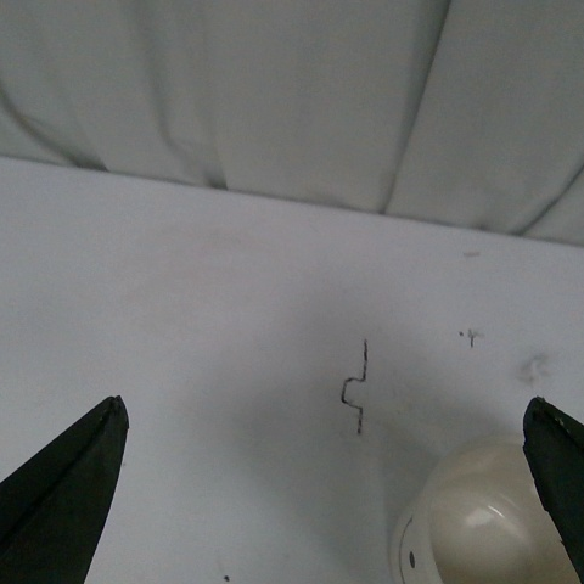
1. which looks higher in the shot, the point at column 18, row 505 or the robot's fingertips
the robot's fingertips
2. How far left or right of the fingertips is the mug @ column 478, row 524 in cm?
right 11.3
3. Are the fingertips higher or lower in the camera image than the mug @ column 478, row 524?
higher
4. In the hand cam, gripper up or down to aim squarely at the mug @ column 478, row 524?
down
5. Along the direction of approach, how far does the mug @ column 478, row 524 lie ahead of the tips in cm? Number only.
10.1
